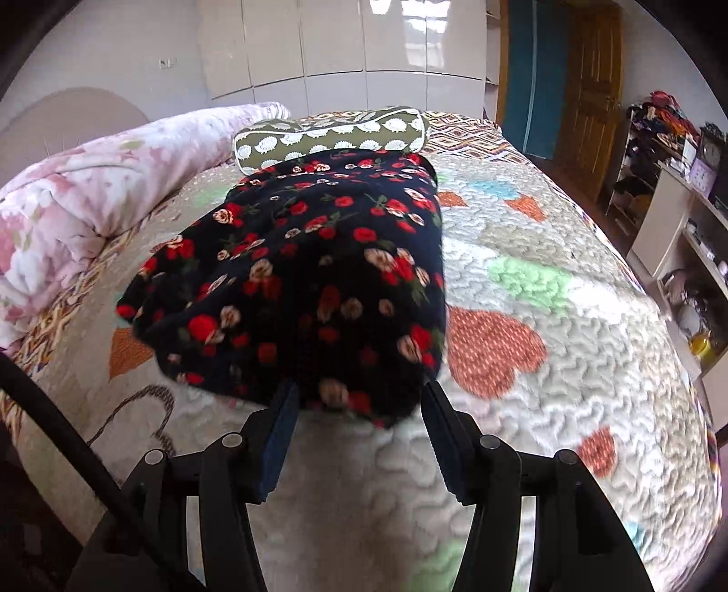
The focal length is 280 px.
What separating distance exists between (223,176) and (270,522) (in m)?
0.700

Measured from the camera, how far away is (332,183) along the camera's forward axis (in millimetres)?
211

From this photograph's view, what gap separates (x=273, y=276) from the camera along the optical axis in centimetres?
15.7

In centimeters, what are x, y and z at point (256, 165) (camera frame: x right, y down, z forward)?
(-21.1, -30.5, 49.2)

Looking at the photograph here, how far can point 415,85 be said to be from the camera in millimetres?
1490

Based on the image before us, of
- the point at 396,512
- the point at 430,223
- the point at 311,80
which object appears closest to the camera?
the point at 396,512

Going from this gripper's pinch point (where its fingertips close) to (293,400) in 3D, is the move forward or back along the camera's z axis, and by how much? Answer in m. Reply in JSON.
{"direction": "back", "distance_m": 0.026}

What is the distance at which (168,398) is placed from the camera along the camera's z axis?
0.647 feet

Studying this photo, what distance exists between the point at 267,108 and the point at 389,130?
782 millimetres

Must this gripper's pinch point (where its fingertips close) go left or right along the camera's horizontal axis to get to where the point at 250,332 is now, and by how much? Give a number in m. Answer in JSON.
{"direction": "left", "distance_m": 0.064}

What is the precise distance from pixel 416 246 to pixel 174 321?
160mm

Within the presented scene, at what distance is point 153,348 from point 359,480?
0.160 meters

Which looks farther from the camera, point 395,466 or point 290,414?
point 395,466

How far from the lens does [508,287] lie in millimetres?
261

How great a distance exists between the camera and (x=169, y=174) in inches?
19.84

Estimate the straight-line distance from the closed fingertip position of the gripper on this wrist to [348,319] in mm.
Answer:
36

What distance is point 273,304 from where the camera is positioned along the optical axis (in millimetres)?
156

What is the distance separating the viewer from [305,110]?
168.9 cm

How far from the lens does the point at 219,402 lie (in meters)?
0.195

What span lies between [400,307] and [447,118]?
116.4cm

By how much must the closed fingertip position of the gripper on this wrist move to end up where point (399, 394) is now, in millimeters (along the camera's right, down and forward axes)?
(18, 2, 0)

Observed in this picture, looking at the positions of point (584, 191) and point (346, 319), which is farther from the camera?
point (584, 191)

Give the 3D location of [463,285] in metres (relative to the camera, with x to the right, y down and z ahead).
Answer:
(0.104, -0.028, 0.264)

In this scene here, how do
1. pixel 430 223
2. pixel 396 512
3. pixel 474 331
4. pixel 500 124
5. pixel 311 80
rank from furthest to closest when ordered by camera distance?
pixel 500 124
pixel 311 80
pixel 474 331
pixel 430 223
pixel 396 512

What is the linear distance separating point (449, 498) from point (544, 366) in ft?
0.444

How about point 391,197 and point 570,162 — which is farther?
point 570,162

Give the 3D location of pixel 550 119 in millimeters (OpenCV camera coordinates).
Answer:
(2133, -2157, 1989)
